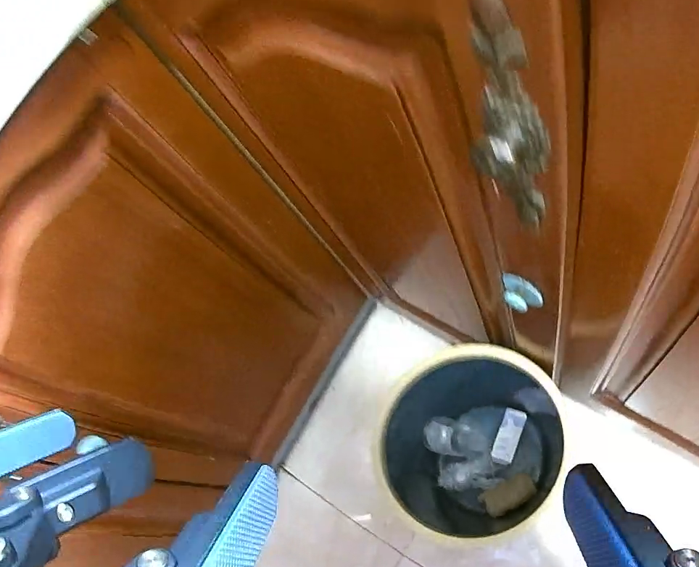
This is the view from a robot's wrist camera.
Tell me the distance from the viewpoint to the spot at pixel [590, 134]. Use metres. Roughly is fine.
Answer:
0.19 metres
Compared with the spot at pixel [656, 139], is the spot at pixel [280, 463] closer to the camera? Reply YES or NO.
Answer:
NO
For this image, is the camera closer to the spot at pixel [362, 308] or not, when compared with the spot at pixel [291, 74]? Reply YES or NO.
Answer:
NO
camera to the spot at pixel [295, 292] longer than camera to the spot at pixel [639, 174]? Reply YES or NO.
Answer:
YES
